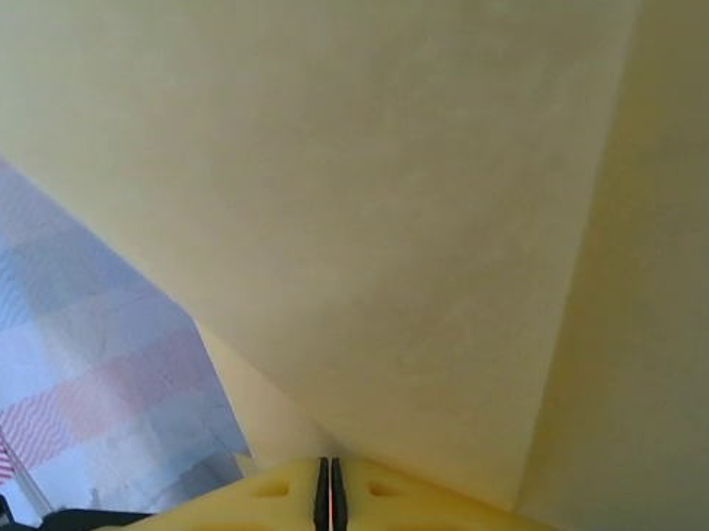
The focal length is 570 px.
Depth to the spot at 599,512, please. No need to be exact. about 6 cm
Compute the depth of the spot at 619,127 in camera coordinates. No need to be exact. about 5 cm
Is it the case that the spot at 236,213 is closer to the camera than the spot at 371,149? True or false? false
Find the distance between the spot at 144,165 and the camera. No need to be exact. about 10 cm
Camera distance of the spot at 454,301? No need to be exact. about 6 cm
How far back from the lens is the spot at 188,88? No need to be exact. about 8 cm
